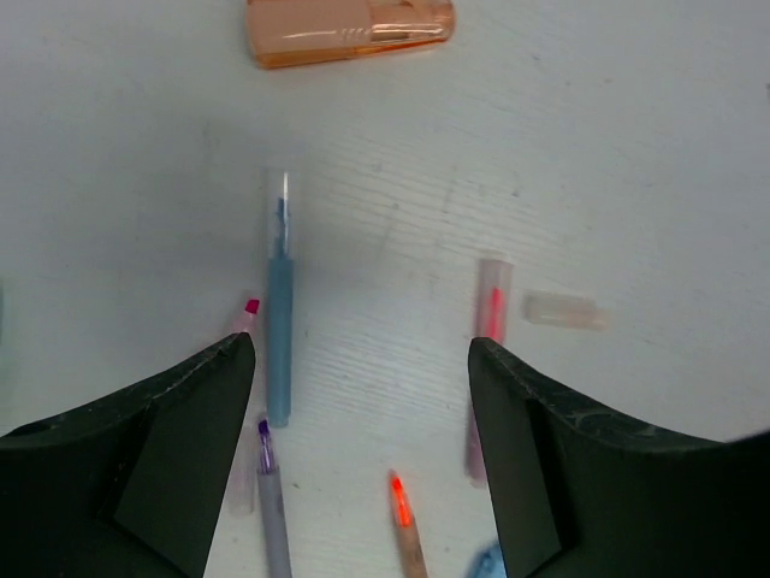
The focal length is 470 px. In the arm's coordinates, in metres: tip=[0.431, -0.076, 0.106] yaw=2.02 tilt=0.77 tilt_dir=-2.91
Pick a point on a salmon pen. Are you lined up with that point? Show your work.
Salmon pen: pixel (406, 522)
Spot straight below the gripper: (332, 306)
Error right in the image ≈ 0.038 m
Error up in the image ≈ -0.117 m
Image right, in the arm's axes = (cos(yaw), sin(yaw)) = (cos(2.02), sin(2.02)) = (-0.434, 0.901)
Image up, in the arm's axes = (-sin(yaw), cos(yaw)) = (-0.901, -0.434)
Move = error right × image right + error up × image up = 0.038 × (-0.434, 0.901) + (-0.117) × (-0.901, -0.434) = (0.089, 0.085) m
Goal = tip + move = (0.431, -0.076) + (0.089, 0.085) = (0.520, 0.009) m
Distance to move = √(0.089² + 0.085²) = 0.123 m
Lined up (within 0.02 m)? 0.123 ≥ 0.02, so no
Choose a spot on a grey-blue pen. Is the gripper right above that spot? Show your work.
Grey-blue pen: pixel (279, 338)
Spot straight below the gripper: (332, 306)
Error right in the image ≈ -0.024 m
Error up in the image ≈ -0.014 m
Image right, in the arm's axes = (cos(yaw), sin(yaw)) = (cos(2.02), sin(2.02)) = (-0.434, 0.901)
Image up, in the arm's axes = (-sin(yaw), cos(yaw)) = (-0.901, -0.434)
Move = error right × image right + error up × image up = -0.024 × (-0.434, 0.901) + (-0.014) × (-0.901, -0.434) = (0.023, -0.016) m
Goal = tip + move = (0.431, -0.076) + (0.023, -0.016) = (0.454, -0.092) m
Distance to move = √(0.023² + (-0.016)²) = 0.028 m
Lined up (within 0.02 m)? 0.028 ≥ 0.02, so no
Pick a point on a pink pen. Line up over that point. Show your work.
Pink pen: pixel (495, 314)
Spot straight below the gripper: (332, 306)
Error right in the image ≈ 0.081 m
Error up in the image ≈ -0.006 m
Image right, in the arm's axes = (cos(yaw), sin(yaw)) = (cos(2.02), sin(2.02)) = (-0.434, 0.901)
Image up, in the arm's axes = (-sin(yaw), cos(yaw)) = (-0.901, -0.434)
Move = error right × image right + error up × image up = 0.081 × (-0.434, 0.901) + (-0.006) × (-0.901, -0.434) = (-0.030, 0.076) m
Goal = tip + move = (0.431, -0.076) + (-0.030, 0.076) = (0.401, 0.000) m
Distance to move = √((-0.030)² + 0.076²) = 0.082 m
Already lined up (within 0.02 m)? 0.082 ≥ 0.02, so no
